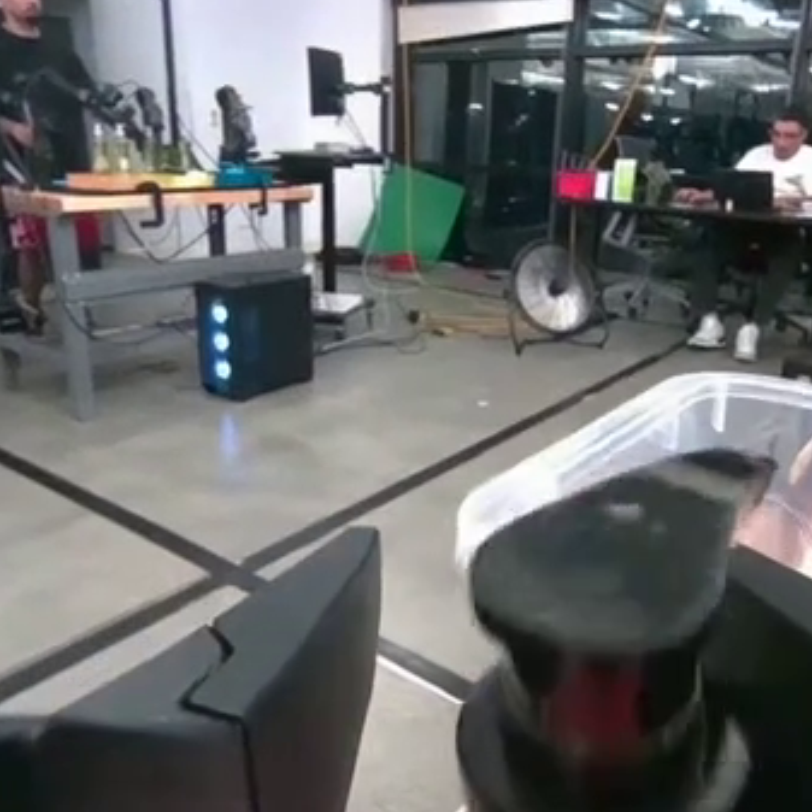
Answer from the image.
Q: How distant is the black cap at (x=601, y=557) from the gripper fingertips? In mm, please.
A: roughly 39 mm
